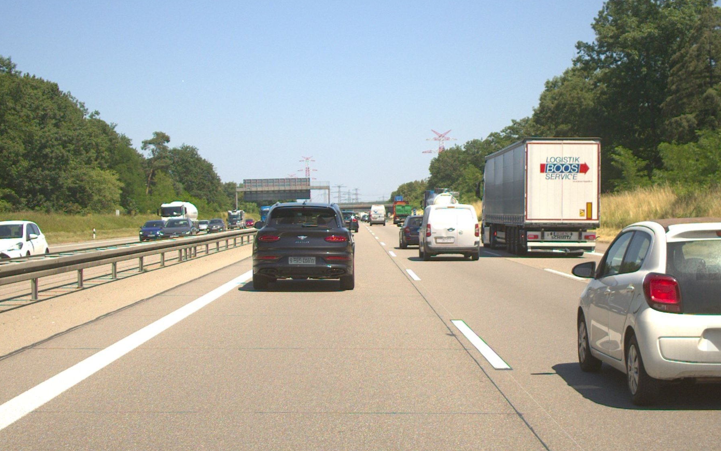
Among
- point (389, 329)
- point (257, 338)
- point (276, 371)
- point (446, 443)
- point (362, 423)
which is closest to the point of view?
point (446, 443)

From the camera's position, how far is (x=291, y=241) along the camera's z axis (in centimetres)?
2444

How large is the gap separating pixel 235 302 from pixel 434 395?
39.2 ft

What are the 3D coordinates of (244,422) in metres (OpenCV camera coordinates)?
(-0.85, 1.43, 10.13)

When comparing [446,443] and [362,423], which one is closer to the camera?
[446,443]

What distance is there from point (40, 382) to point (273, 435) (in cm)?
365

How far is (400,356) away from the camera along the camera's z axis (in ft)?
48.5

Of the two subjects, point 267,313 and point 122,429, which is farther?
point 267,313

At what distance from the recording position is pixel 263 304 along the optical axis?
23.0 m

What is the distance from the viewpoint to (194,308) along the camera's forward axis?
21813 mm

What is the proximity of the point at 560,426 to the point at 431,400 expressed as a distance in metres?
1.64

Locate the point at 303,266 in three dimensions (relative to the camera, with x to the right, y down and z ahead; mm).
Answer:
(-1006, 731, 24592)

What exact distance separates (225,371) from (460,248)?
1158 inches

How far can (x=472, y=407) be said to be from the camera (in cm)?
1092

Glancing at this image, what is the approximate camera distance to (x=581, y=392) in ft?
38.9

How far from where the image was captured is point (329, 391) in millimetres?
11840

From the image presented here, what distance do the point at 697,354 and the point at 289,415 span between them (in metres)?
3.06

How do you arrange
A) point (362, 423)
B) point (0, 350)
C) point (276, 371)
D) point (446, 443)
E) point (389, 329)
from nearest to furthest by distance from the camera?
1. point (446, 443)
2. point (362, 423)
3. point (276, 371)
4. point (0, 350)
5. point (389, 329)

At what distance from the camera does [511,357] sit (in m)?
14.8

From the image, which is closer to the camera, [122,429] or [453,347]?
[122,429]

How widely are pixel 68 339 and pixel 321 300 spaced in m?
8.12

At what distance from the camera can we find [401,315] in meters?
20.7

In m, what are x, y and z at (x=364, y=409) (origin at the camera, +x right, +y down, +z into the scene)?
(0.03, 1.42, 10.78)
